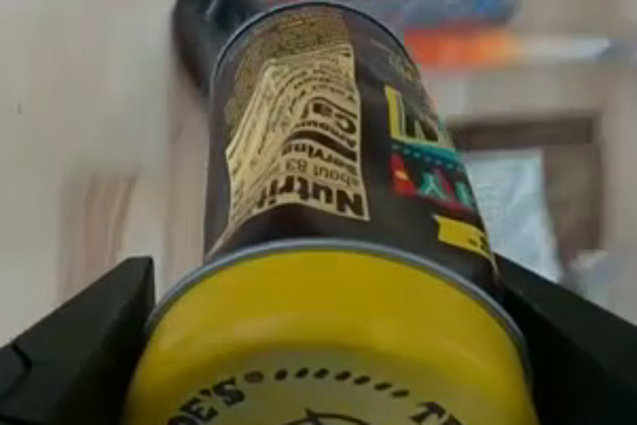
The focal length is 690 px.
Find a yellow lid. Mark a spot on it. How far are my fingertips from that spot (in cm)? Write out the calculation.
Where the fingertips would meet: at (304, 282), depth ≈ 11.0 cm
Yellow lid: at (331, 419), depth ≈ 7.1 cm
Forward = object depth - fingertip depth = 7.1 - 11.0 = -3.9 cm
Right of the fingertips ≈ -0.1 cm
Down from the fingertips ≈ 0.7 cm
Straight-line distance = sqrt(forward^2 + right^2 + down^2) = sqrt((-3.9)^2 + (-0.1)^2 + 0.7^2) = 4.0 cm
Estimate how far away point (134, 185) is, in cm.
28.9
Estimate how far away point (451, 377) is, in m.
0.067
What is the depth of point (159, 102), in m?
0.287
